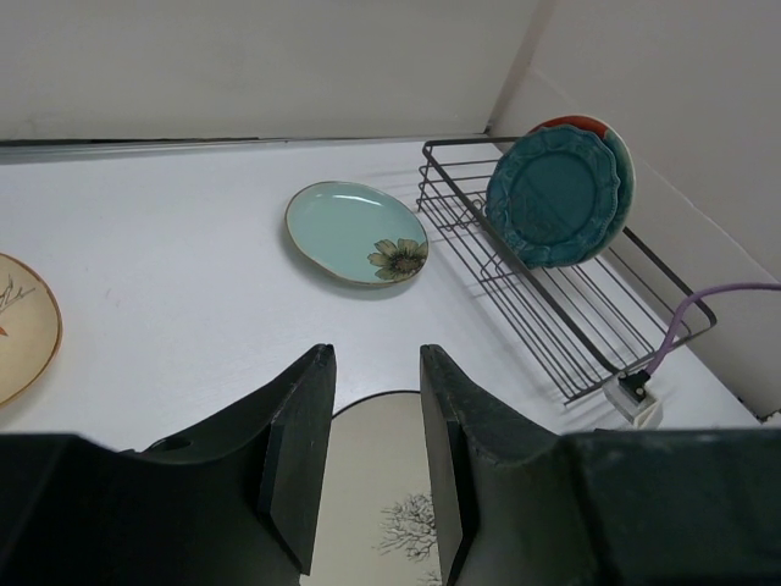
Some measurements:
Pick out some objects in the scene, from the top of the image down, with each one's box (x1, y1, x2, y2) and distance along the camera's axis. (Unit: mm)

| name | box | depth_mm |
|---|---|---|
| teal scalloped plate | [486, 126, 620, 269] | 700 |
| black wire dish rack | [416, 137, 716, 403] | 711 |
| light green plate | [286, 182, 428, 286] | 664 |
| cream plate | [0, 254, 62, 405] | 426 |
| cream plate | [301, 392, 441, 586] | 426 |

